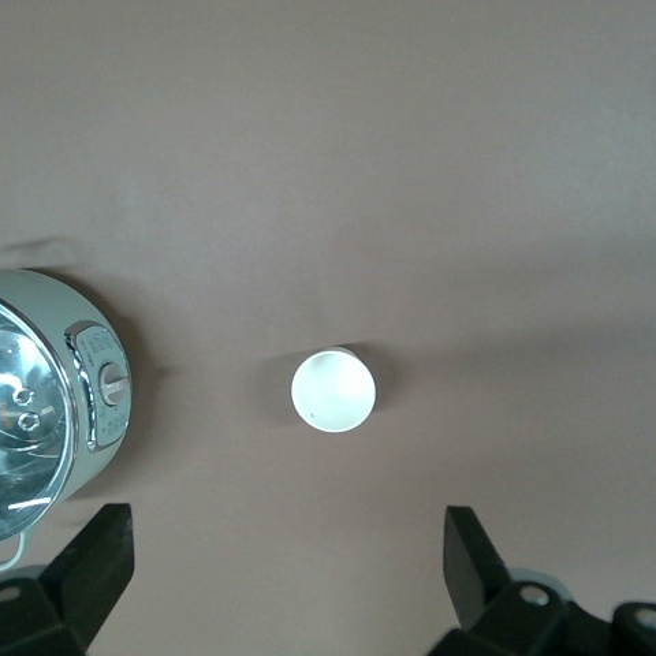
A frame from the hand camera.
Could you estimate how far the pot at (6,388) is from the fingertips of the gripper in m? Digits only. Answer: 0.448
